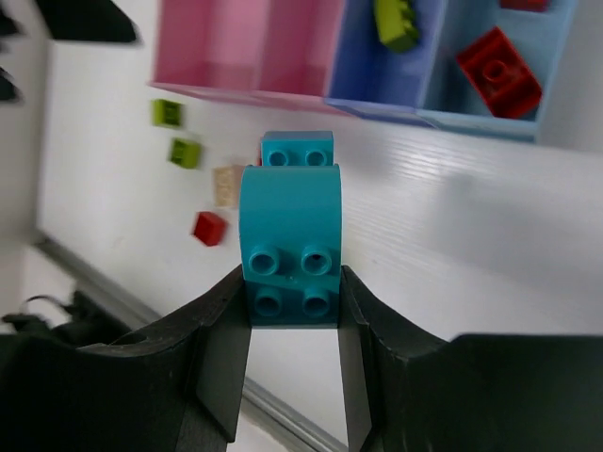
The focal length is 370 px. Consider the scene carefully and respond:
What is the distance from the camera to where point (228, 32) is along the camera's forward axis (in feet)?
1.394

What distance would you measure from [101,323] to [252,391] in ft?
0.977

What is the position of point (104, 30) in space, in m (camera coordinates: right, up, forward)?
(-0.127, 0.119, 0.225)

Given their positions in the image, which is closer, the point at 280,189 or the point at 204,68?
the point at 280,189

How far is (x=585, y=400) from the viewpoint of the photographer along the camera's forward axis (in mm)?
30

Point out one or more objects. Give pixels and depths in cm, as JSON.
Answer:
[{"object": "cyan lego", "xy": [290, 235], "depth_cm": 11.7}, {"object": "containers", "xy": [244, 66], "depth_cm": 41.6}]

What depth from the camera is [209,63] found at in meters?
0.443

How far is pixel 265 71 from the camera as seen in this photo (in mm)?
326

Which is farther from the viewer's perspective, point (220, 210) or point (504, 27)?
point (220, 210)

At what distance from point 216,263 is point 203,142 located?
151 millimetres

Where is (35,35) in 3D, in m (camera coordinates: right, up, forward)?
(-0.480, 0.329, 0.640)

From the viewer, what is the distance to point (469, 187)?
0.991ft

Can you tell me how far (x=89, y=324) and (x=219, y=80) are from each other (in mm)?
426

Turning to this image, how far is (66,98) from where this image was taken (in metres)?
0.632

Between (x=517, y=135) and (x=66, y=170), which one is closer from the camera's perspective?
(x=517, y=135)

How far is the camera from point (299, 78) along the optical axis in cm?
36.7

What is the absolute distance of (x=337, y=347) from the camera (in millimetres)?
378

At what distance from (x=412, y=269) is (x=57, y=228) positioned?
66.0 centimetres
